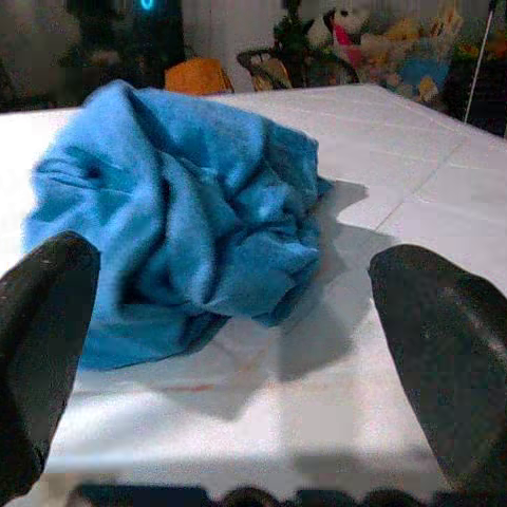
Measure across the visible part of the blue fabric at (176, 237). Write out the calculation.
True size: about 15.0 cm
Endpoints: (32, 212), (317, 262)
Size in the image = sqrt((317 - 32)^2 + (262 - 212)^2) = 289 px
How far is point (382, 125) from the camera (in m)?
0.536
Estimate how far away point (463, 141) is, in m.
0.453
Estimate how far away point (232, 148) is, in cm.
21.2
